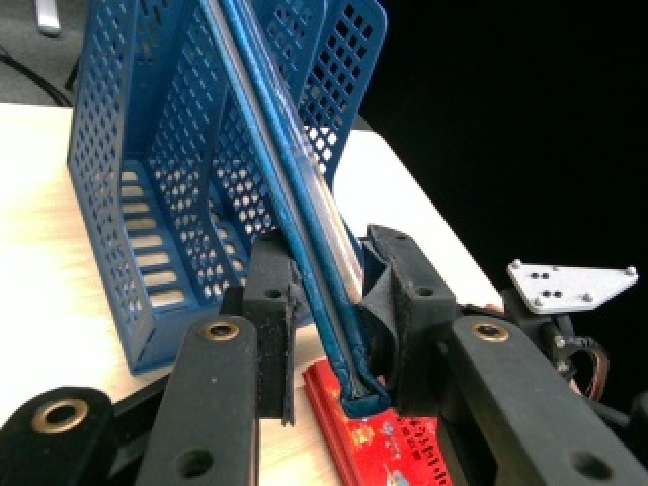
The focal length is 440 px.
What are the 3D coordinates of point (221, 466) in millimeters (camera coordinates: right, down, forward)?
(-11, 25, 47)

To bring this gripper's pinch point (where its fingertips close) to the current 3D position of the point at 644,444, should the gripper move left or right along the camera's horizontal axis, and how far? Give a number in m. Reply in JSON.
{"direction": "right", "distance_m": 0.040}

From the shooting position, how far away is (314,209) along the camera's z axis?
10.3 cm

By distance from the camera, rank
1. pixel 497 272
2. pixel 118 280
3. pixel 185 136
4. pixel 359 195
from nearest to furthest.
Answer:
pixel 118 280 < pixel 185 136 < pixel 359 195 < pixel 497 272

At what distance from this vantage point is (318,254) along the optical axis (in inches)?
3.93

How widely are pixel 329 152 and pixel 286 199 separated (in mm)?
432

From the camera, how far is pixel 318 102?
51.8cm

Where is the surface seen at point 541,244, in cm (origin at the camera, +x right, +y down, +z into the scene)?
(66.2, 0.3, 138.8)

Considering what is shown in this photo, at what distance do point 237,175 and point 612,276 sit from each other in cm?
37.5

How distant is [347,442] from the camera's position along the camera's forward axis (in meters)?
0.402

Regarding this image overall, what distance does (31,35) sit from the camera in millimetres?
1410

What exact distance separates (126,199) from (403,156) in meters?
1.448

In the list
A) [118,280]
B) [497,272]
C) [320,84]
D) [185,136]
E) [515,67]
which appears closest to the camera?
[118,280]

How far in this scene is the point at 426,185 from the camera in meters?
1.716

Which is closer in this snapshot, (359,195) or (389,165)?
(359,195)

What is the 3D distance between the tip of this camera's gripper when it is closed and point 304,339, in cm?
39.1

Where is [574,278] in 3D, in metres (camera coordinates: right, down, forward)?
(0.170, 0.024, 0.311)

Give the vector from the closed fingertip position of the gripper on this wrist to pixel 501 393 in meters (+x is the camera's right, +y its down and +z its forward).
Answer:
(0.022, 0.013, -0.054)

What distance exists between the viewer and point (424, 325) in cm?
8.1

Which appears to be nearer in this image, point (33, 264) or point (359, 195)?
point (33, 264)

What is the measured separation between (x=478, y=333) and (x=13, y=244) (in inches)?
17.47

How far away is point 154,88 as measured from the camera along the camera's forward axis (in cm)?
45.2

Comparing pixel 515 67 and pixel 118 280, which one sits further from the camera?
pixel 515 67

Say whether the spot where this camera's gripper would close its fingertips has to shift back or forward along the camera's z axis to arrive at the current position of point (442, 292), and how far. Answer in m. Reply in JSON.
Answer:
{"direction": "back", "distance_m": 0.032}

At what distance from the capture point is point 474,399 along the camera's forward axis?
6.5 cm

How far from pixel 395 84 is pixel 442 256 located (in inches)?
49.05

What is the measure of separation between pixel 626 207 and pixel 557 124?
0.300 metres
